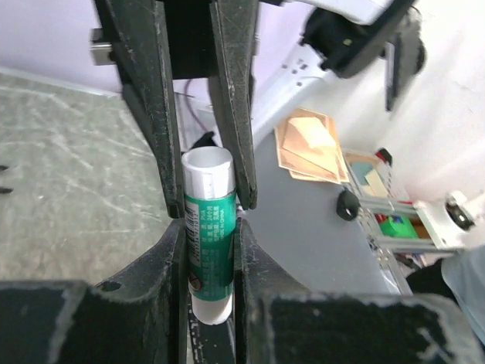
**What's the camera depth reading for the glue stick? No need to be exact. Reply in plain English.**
12 centimetres, roughly.

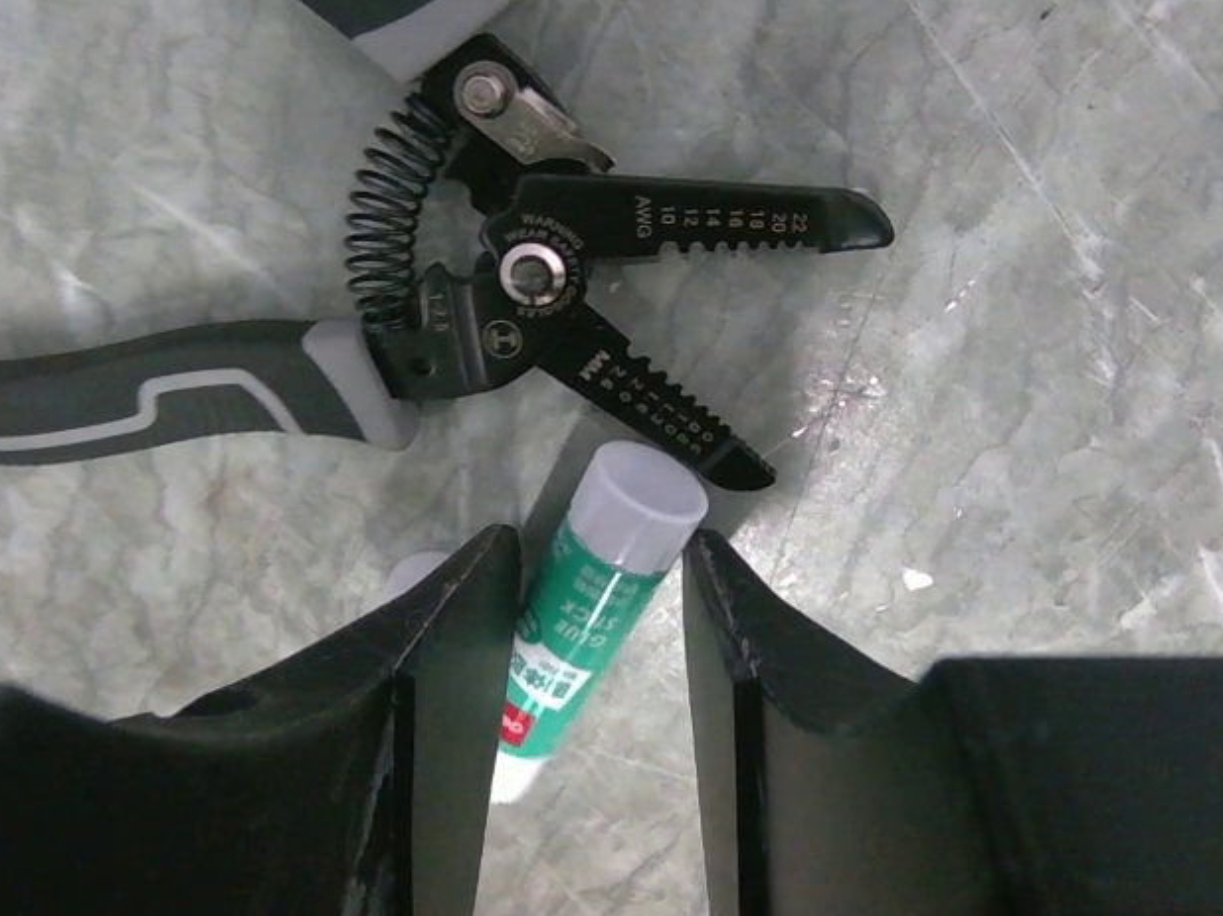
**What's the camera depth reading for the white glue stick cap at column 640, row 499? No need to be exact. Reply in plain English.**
13 centimetres, roughly.

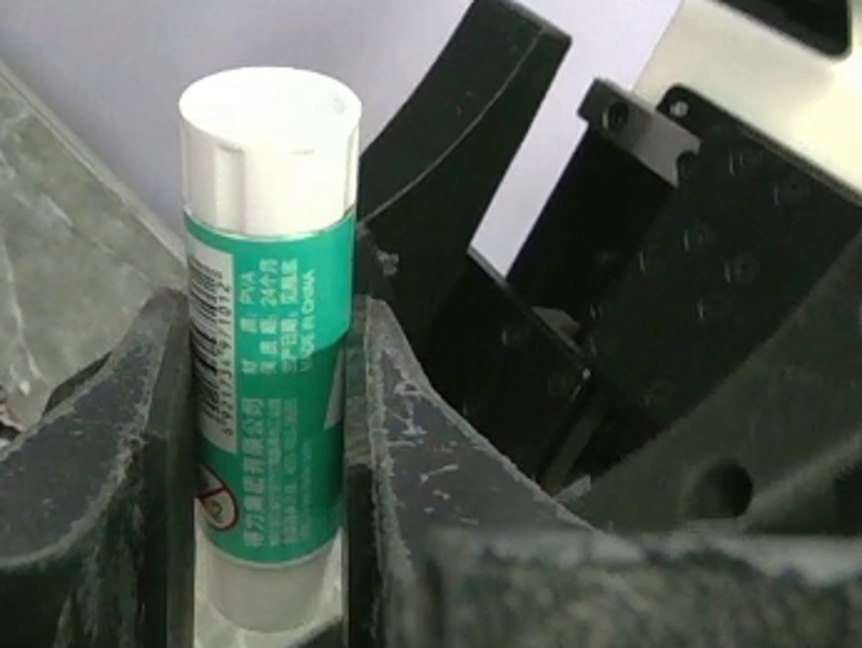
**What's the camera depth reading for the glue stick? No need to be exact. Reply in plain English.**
11 centimetres, roughly.

